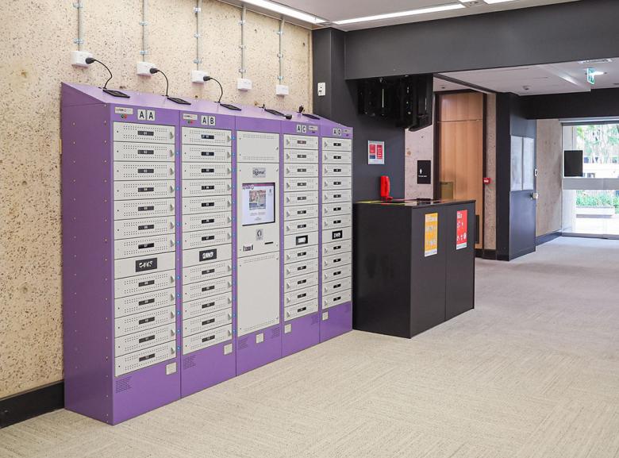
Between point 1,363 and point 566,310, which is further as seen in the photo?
point 566,310

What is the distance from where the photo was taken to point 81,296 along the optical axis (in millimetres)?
3715

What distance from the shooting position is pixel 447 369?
459 cm

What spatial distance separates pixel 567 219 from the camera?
13.4 meters

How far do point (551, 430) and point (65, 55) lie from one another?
3459 millimetres

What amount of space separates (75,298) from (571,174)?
1144cm

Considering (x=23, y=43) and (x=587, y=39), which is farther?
(x=587, y=39)

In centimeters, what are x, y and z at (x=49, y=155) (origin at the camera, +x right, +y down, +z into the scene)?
(-149, -42, 374)

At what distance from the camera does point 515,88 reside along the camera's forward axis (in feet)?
30.7

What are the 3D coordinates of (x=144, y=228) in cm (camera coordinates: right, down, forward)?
(-94, 0, 370)

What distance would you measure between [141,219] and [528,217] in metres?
8.31

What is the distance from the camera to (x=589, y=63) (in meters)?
7.57

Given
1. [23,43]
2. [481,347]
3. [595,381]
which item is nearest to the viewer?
[23,43]

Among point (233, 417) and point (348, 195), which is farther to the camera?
point (348, 195)

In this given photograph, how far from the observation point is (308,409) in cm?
383

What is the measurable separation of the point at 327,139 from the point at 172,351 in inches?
86.2

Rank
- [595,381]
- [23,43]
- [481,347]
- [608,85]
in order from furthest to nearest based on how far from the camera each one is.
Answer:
[608,85], [481,347], [595,381], [23,43]

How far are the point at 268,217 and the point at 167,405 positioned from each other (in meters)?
1.48

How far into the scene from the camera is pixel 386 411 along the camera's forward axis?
3.81 m

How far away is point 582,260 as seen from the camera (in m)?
9.92

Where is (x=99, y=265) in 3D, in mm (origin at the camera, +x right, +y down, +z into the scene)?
(-1158, 201, 3592)

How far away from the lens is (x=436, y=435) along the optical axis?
347 cm

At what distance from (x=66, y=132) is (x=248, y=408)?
1.93 meters
